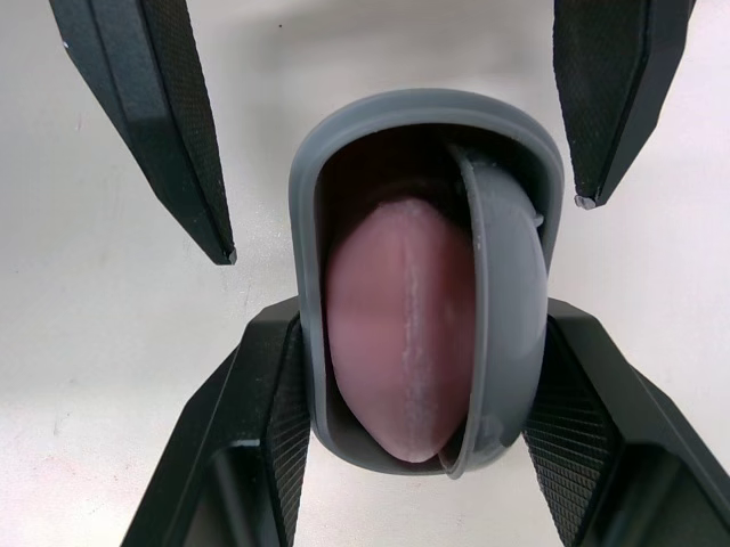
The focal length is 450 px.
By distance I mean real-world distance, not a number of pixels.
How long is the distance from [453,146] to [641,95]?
0.120ft

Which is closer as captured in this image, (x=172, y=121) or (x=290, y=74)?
(x=172, y=121)

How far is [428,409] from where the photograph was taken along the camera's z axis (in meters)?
0.062

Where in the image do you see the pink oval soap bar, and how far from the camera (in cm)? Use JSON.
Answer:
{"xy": [392, 332], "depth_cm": 6.0}

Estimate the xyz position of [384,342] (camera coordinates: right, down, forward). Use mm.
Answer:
(2, 9, 61)

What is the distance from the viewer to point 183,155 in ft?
0.237

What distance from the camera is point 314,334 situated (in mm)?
70

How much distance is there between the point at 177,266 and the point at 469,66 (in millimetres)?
106

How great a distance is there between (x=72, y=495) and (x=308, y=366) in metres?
0.117

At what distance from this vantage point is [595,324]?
2.84 inches

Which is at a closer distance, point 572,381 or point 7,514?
point 572,381

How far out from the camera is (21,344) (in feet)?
0.453

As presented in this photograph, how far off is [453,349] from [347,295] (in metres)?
0.017

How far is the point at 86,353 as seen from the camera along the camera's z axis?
0.450ft

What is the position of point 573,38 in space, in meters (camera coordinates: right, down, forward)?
(0.038, -0.044, 0.083)

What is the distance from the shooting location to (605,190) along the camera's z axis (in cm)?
7.7

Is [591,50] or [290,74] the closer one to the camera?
[591,50]

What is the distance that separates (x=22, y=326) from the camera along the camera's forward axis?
0.138 m
